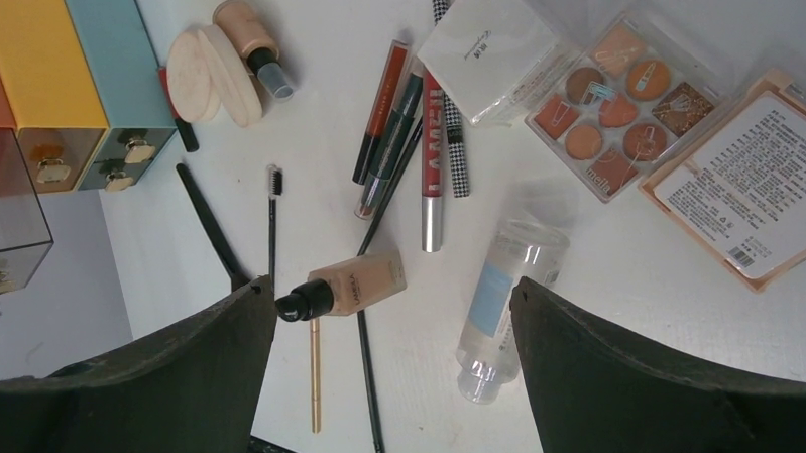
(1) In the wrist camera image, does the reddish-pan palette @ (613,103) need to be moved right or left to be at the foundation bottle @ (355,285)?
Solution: Left
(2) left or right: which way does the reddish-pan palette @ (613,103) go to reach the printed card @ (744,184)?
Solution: Right
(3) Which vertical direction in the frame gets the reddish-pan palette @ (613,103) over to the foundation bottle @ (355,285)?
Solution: Down
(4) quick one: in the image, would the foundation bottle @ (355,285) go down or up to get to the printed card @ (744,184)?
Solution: Up
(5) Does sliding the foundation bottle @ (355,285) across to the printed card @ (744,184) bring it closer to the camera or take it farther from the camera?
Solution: Closer
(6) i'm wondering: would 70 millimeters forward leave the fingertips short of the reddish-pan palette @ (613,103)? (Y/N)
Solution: Y
